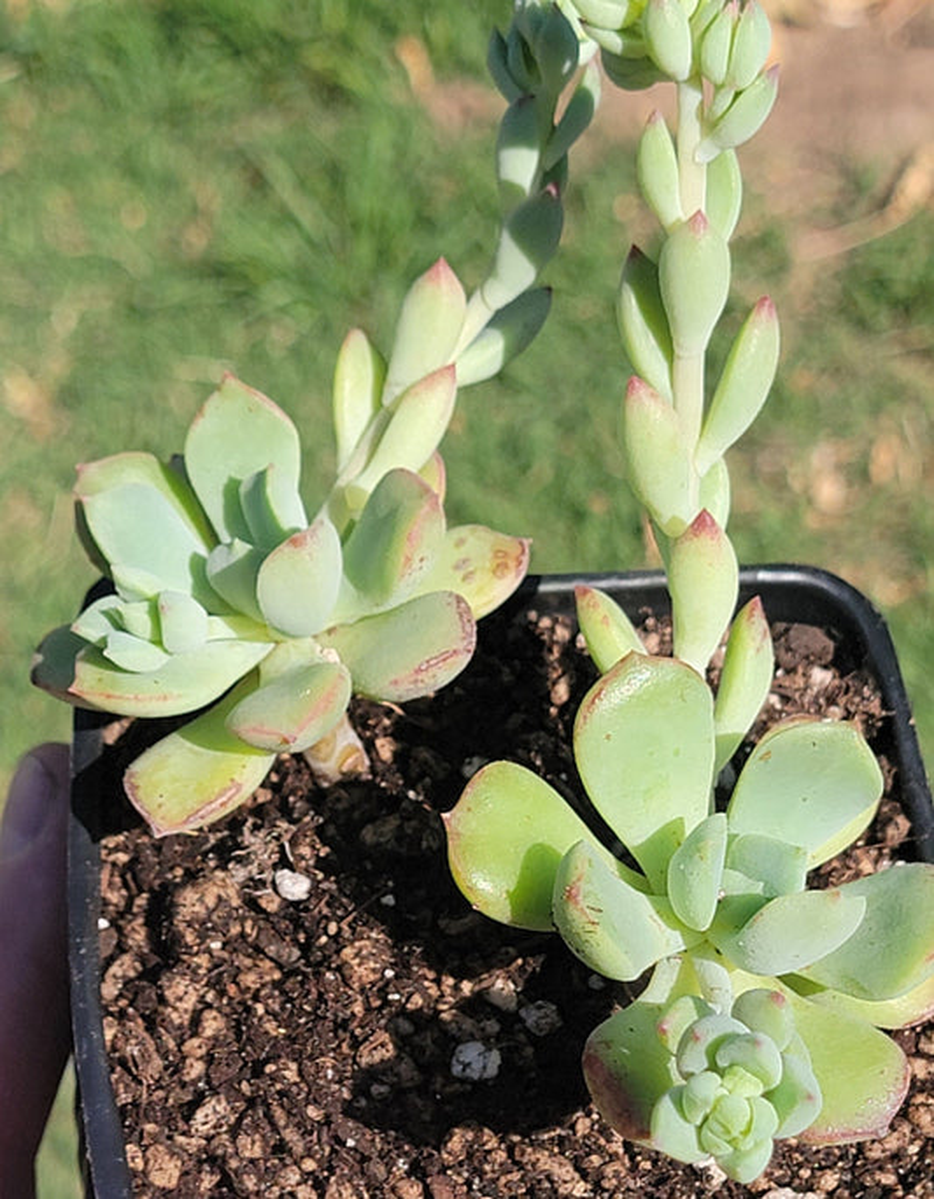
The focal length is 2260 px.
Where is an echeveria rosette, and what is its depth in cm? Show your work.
Location: (261, 605)
Opposite edges: (34, 672), (524, 542)
Apparent size = sqrt((524 - 34)**2 + (672 - 542)**2) = 507 px
Physical size ~ 5.1 cm
Depth = focal length * physical size / apparent size = 2260 * 5.1 / 507 = 22.7 cm
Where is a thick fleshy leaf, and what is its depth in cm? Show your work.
Location: (647, 754)
Opposite edges: (642, 654), (654, 886)
Apparent size = sqrt((654 - 642)**2 + (886 - 654)**2) = 232 px
Physical size ~ 2.1 cm
Depth = focal length * physical size / apparent size = 2260 * 2.1 / 232 = 20.5 cm
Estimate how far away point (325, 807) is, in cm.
24.9
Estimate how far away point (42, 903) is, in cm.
27.8
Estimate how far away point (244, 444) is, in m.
0.24
